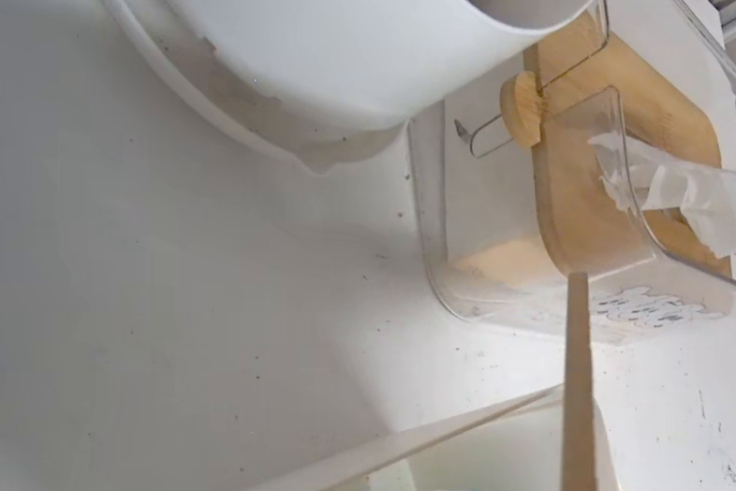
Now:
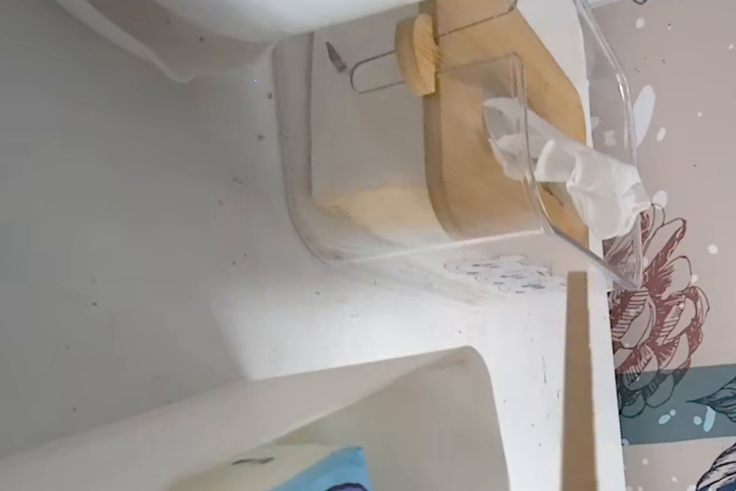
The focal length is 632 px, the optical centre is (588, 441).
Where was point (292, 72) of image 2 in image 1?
[426, 152]
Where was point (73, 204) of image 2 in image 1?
[239, 295]
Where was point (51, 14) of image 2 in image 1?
[221, 141]
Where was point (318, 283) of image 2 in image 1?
[458, 340]
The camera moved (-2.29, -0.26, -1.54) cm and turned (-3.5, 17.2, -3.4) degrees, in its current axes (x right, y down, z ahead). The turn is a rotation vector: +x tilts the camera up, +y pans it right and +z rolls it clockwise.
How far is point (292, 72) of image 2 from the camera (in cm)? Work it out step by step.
Match in image 1: (426, 152)
Lens distortion: small, but non-square pixels can throw off triangulation
Depth ~ 26.0 cm
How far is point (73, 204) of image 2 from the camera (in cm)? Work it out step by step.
Match in image 1: (239, 295)
Lens distortion: small, but non-square pixels can throw off triangulation
Depth ~ 17.8 cm
